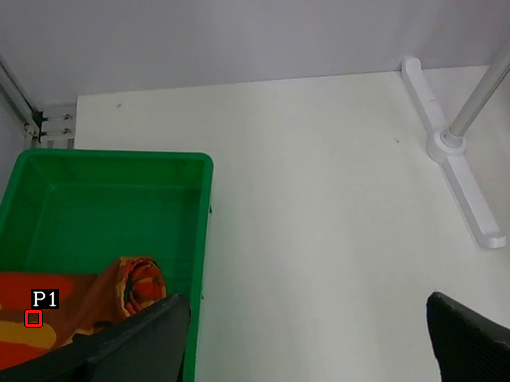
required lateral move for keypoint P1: left
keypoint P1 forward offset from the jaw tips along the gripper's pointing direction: 13 centimeters
